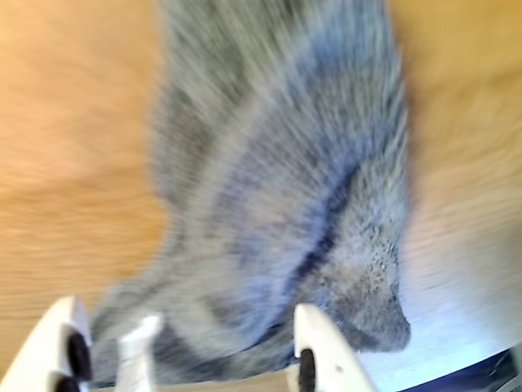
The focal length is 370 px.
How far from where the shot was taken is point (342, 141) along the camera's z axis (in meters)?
0.110

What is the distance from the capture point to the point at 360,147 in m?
0.111
